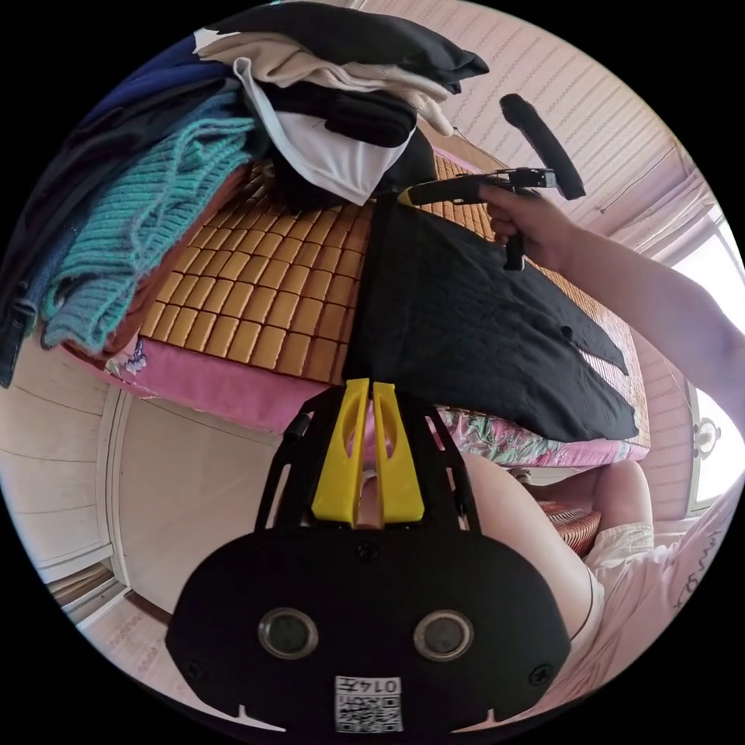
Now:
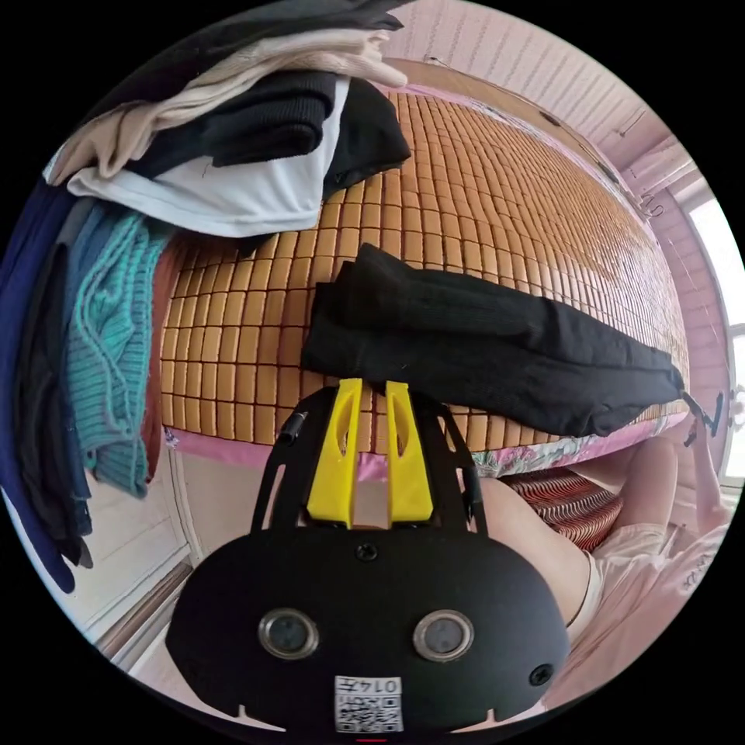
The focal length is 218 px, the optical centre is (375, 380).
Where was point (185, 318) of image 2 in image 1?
[212, 243]
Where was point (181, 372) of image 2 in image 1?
[188, 284]
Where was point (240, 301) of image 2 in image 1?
[276, 241]
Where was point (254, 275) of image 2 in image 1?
[294, 228]
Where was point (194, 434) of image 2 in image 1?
[174, 348]
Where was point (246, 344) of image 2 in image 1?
[272, 272]
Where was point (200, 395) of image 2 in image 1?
[202, 307]
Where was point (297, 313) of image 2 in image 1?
[329, 263]
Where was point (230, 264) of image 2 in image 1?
[273, 215]
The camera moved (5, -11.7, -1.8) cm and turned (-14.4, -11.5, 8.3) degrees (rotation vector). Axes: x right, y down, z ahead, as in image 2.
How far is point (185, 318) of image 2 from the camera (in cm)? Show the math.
Match in image 1: (212, 243)
Lens distortion: too large to triangulate
Estimated depth ≈ 21.3 cm
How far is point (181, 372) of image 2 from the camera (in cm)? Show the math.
Match in image 1: (188, 284)
Lens distortion: too large to triangulate
Estimated depth ≈ 21.0 cm
